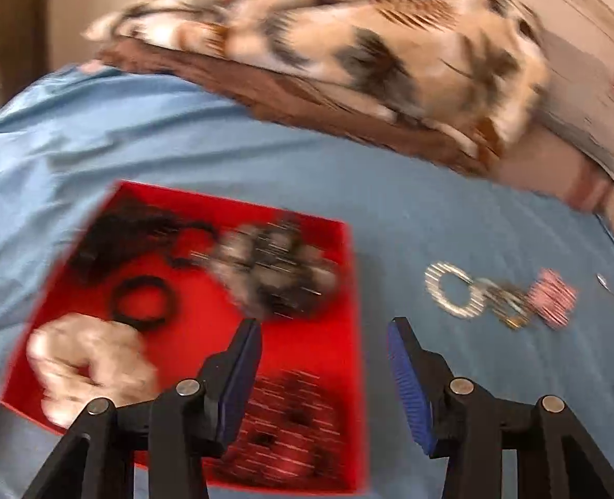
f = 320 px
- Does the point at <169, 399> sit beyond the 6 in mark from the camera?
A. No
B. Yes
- A
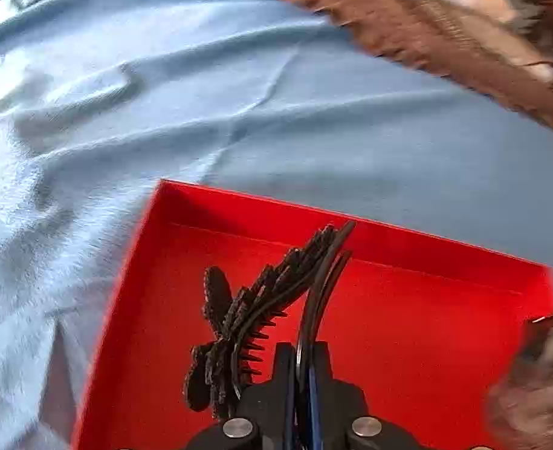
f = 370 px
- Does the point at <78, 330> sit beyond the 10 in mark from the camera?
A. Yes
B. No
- B
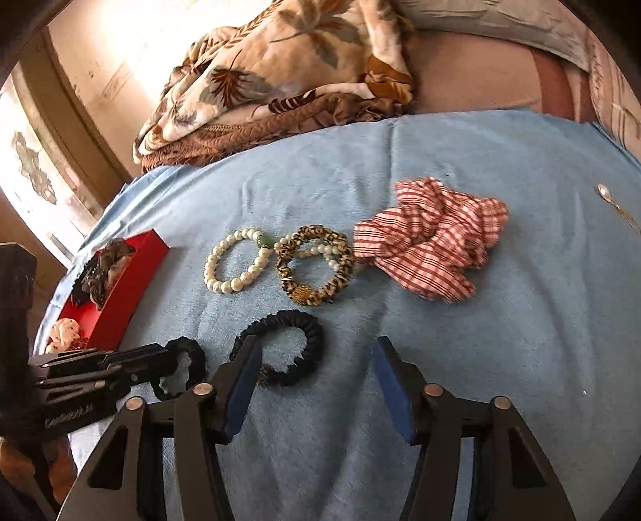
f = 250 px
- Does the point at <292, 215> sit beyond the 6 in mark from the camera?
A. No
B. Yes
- B
